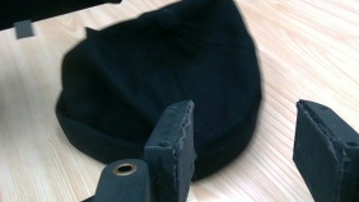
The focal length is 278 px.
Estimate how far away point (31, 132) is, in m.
0.248
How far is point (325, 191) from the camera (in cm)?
8.0
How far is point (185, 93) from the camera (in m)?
0.228
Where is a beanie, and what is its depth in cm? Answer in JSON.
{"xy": [163, 72], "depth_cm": 23.4}
